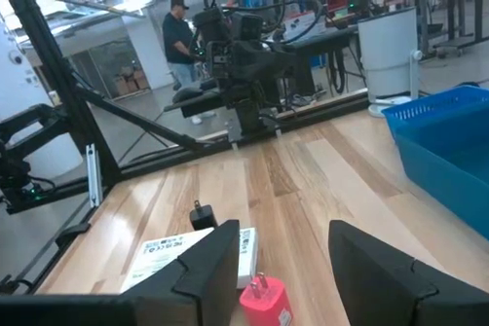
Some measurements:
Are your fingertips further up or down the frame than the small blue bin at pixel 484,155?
down
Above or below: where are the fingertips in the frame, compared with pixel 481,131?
below
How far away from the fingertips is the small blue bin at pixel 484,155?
17.7 in
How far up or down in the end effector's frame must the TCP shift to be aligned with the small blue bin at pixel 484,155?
down: 2.7 in
